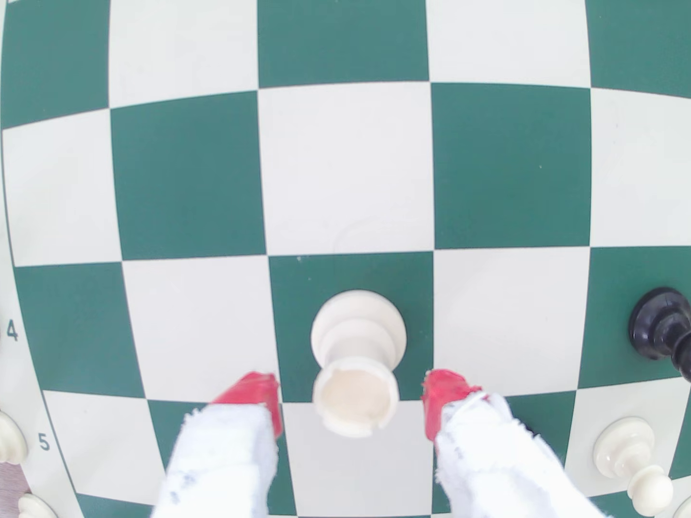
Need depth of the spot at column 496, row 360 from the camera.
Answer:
The camera is 13.9 cm from the spot at column 496, row 360.
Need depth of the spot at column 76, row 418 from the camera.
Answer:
The camera is 15.0 cm from the spot at column 76, row 418.
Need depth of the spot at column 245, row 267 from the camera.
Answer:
The camera is 13.6 cm from the spot at column 245, row 267.
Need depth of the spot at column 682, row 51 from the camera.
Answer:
The camera is 11.6 cm from the spot at column 682, row 51.
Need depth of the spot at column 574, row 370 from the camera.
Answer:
The camera is 13.9 cm from the spot at column 574, row 370.
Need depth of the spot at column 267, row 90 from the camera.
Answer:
The camera is 12.5 cm from the spot at column 267, row 90.
